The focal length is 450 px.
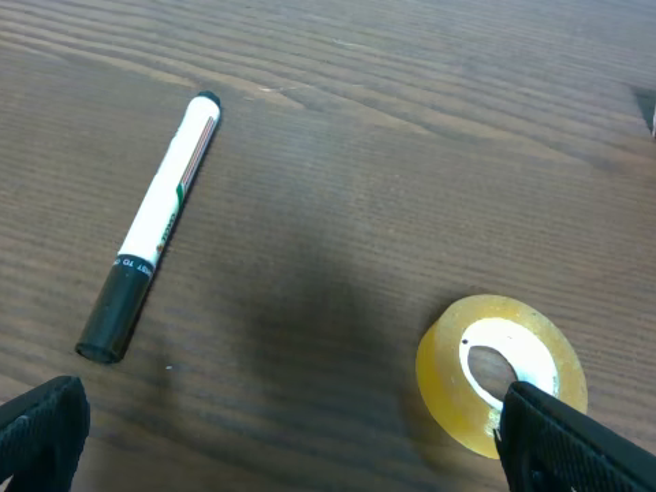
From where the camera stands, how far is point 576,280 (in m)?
0.211

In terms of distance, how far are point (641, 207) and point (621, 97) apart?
94 mm

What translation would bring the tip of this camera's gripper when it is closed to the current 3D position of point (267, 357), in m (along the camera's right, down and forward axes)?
(-0.014, 0.008, 0.072)

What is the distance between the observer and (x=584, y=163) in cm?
25.7

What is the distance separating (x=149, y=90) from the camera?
0.234 metres

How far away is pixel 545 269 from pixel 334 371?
0.112 m

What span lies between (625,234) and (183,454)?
22.6cm

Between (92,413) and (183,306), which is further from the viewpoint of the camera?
(183,306)

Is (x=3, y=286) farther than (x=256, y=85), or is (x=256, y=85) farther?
(x=256, y=85)

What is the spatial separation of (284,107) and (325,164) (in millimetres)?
46

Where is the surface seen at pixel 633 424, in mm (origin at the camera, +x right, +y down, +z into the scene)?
(115, 68, 177)

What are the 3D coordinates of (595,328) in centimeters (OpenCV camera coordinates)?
(11.3, 3.5, 19.8)

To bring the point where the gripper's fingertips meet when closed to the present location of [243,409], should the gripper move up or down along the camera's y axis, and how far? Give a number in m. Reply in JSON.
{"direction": "down", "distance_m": 0.024}

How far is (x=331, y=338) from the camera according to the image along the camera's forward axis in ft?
0.575

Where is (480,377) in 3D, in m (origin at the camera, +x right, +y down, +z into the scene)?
(0.058, 0.051, 0.176)

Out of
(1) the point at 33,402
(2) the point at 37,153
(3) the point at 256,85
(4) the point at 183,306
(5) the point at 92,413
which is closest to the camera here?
(1) the point at 33,402

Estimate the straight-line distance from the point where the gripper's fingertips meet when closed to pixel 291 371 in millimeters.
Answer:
72

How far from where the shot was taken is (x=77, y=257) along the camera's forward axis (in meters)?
0.175

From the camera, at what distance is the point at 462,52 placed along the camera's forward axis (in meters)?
0.299

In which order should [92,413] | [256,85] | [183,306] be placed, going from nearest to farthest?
[92,413] → [183,306] → [256,85]

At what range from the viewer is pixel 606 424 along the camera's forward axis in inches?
6.91

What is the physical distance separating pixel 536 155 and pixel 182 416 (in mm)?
223

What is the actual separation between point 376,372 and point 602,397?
0.295 feet

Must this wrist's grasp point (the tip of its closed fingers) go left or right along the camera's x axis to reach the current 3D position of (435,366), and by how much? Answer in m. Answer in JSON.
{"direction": "right", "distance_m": 0.047}

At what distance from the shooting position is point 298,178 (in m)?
0.217

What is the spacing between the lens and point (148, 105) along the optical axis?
0.748ft
